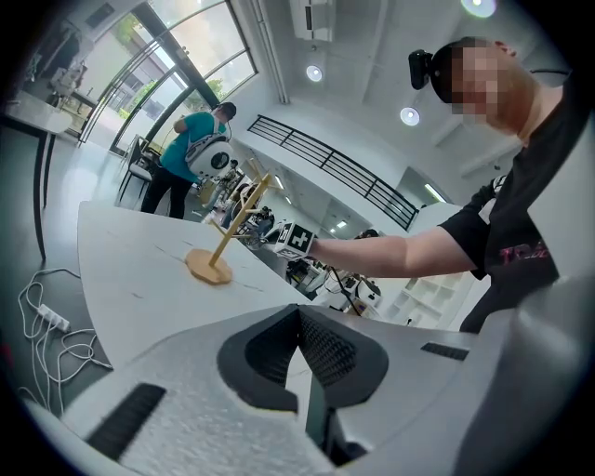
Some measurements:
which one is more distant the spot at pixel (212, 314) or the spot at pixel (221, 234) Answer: The spot at pixel (221, 234).
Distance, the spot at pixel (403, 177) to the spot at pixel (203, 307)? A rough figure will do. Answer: About 4.89 m.
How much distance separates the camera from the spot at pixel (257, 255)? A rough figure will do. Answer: About 1.27 m.
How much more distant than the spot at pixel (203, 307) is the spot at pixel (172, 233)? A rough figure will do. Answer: About 0.13 m.
